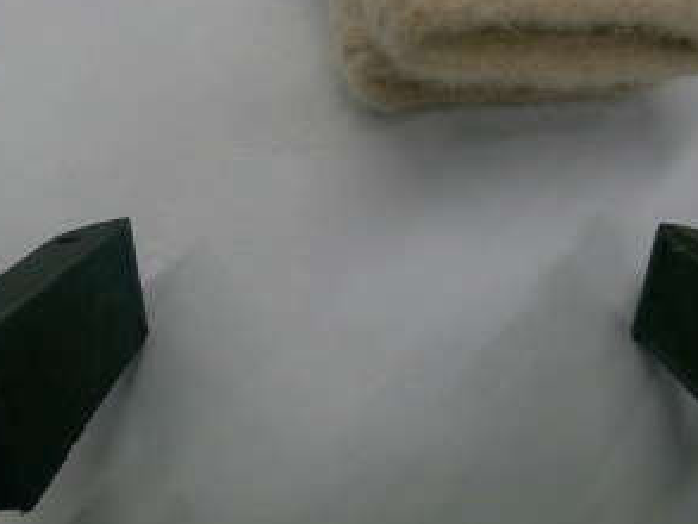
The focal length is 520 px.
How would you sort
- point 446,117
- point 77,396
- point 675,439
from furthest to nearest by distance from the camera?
1. point 446,117
2. point 675,439
3. point 77,396

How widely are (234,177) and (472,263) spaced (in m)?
0.054

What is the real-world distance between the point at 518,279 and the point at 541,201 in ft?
0.065

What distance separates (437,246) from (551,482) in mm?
48

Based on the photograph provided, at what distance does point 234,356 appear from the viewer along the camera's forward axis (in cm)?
9.7

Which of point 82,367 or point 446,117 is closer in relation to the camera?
point 82,367

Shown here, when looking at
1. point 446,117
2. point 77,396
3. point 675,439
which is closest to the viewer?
point 77,396

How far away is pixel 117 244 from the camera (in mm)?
81

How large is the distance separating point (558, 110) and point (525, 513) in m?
0.087

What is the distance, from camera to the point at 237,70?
12.3 centimetres

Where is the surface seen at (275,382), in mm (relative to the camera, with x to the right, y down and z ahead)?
(-14, 22, 95)

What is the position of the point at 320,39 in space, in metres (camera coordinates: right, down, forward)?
(-0.007, -0.055, 0.127)

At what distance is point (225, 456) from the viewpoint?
9.1 cm

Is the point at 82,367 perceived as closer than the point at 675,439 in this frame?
Yes

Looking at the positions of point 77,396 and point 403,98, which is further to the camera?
point 403,98

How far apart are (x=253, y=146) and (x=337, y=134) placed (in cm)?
1.9

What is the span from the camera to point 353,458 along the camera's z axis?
0.091m

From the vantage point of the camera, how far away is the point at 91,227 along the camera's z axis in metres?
0.082

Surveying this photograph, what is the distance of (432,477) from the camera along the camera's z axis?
0.294 feet

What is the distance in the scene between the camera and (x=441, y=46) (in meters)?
0.091

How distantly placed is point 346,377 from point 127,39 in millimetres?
98

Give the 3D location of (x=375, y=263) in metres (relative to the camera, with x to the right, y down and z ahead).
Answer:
(0.005, 0.000, 0.105)

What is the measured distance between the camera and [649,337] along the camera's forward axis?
94 millimetres
